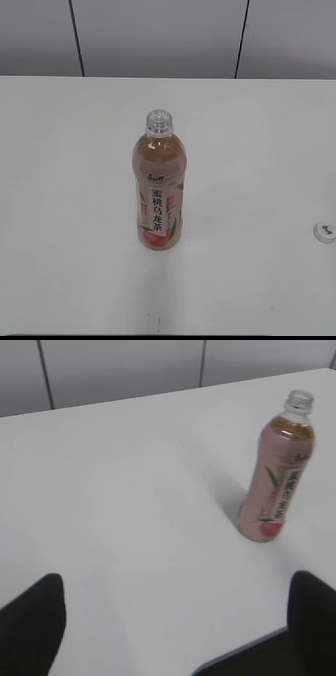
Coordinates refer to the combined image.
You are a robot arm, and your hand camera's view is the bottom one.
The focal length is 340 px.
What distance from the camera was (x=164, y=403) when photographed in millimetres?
746

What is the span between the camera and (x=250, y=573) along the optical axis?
449 mm

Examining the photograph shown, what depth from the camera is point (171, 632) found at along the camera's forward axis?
38.7cm

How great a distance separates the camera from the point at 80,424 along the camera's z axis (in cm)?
66.3

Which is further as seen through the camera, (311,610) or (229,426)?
(229,426)

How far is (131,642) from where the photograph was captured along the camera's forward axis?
14.81 inches

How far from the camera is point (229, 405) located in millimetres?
761

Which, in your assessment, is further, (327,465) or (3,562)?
(327,465)

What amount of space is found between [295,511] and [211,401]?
0.354m

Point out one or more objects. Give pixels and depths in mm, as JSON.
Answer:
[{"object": "bottle", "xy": [275, 480], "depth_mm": 412}]

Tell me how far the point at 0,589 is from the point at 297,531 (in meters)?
0.402

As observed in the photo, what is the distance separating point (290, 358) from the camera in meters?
0.911

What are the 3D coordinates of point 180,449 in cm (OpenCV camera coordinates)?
(2.4, -10.8, 63.0)

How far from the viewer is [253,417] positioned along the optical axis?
73.4cm

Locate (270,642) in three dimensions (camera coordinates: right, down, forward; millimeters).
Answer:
(113, 148, 386)

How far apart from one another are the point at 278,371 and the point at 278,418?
630mm

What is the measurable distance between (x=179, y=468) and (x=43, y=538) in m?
0.251

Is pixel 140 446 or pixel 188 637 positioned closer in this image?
pixel 188 637
